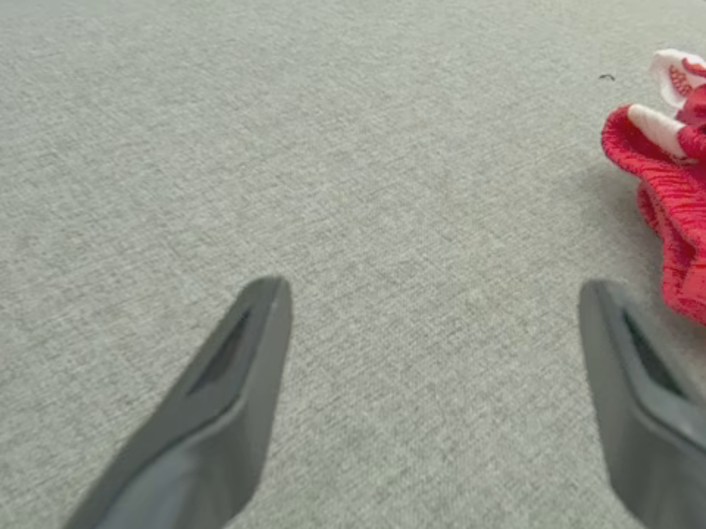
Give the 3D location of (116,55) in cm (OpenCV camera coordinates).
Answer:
(-8.6, -7.8, 27.1)

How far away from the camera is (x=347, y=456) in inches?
5.78

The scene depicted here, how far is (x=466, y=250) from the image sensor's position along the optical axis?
0.204 m

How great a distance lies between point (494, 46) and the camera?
32.9 cm

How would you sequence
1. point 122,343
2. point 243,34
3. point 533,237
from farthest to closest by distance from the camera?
point 243,34
point 533,237
point 122,343

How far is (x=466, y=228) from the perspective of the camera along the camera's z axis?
0.211 metres

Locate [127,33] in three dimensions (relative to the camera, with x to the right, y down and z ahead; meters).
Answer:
(-0.089, -0.093, 0.293)

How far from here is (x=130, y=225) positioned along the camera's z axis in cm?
19.2

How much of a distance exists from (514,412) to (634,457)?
83 mm

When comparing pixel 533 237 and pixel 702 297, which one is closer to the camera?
pixel 702 297

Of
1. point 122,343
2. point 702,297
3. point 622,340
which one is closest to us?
point 622,340

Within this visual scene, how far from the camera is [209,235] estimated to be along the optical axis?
0.633 ft

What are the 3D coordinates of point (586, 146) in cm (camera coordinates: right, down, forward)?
(8.8, -4.5, 26.4)

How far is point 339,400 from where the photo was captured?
0.514 ft

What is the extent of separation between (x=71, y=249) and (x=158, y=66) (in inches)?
4.23

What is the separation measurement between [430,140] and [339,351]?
0.107 meters

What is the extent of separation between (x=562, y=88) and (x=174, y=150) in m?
0.169

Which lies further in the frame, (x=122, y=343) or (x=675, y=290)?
(x=675, y=290)

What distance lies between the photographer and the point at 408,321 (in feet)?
0.586

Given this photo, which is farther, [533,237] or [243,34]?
[243,34]

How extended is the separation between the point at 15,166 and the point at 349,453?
12.7 cm

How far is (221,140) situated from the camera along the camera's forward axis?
0.229m

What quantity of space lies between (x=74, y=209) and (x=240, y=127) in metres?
0.064
